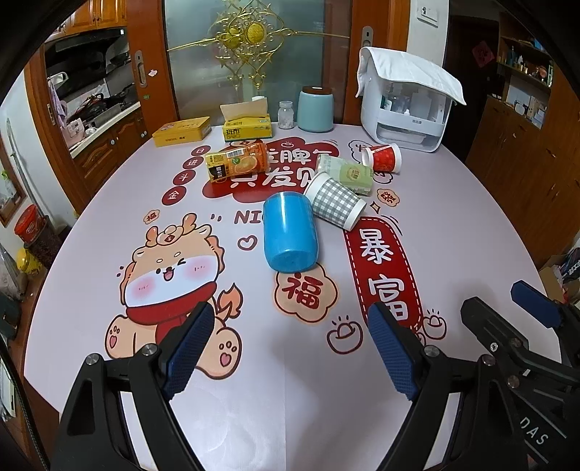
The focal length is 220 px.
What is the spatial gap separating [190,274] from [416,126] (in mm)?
667

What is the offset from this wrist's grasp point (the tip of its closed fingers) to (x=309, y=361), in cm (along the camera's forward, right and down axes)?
(9.6, 2.4, 9.5)

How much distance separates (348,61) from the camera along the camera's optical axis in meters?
0.53

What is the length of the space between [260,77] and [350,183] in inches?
20.84

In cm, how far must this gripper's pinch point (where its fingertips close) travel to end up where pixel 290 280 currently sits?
16.4

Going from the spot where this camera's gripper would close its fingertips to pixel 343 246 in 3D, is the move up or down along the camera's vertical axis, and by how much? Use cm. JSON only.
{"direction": "up", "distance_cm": 3.4}

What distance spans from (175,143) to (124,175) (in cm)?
19.4

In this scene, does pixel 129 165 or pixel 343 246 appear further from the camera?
pixel 129 165

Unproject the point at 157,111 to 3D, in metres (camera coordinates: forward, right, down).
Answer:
(0.615, -0.489, -0.503)

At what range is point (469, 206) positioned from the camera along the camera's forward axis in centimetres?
41.8

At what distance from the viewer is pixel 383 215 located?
38.1cm

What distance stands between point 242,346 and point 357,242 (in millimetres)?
228

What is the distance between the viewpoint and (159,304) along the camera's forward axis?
265mm

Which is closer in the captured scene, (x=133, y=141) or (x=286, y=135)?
(x=286, y=135)

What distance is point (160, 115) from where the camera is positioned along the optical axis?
630mm

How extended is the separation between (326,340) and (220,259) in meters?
0.18

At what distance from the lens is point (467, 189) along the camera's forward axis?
0.47m

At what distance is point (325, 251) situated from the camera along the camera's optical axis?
326 millimetres

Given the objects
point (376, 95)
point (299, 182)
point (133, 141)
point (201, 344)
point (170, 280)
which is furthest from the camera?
point (133, 141)

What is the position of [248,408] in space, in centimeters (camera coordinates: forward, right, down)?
(19.0, -4.3, 17.4)

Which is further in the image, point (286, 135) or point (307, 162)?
point (286, 135)

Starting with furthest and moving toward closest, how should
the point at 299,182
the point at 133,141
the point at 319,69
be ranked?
1. the point at 133,141
2. the point at 319,69
3. the point at 299,182

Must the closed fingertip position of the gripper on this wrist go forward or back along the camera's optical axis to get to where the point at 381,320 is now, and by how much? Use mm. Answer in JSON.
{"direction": "back", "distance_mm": 32}

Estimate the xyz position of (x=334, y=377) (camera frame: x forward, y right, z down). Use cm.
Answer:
(21.4, 5.0, 14.6)

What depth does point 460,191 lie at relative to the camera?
0.45 meters

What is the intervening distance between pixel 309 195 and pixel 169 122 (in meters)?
0.69

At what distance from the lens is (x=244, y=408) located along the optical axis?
0.19 metres
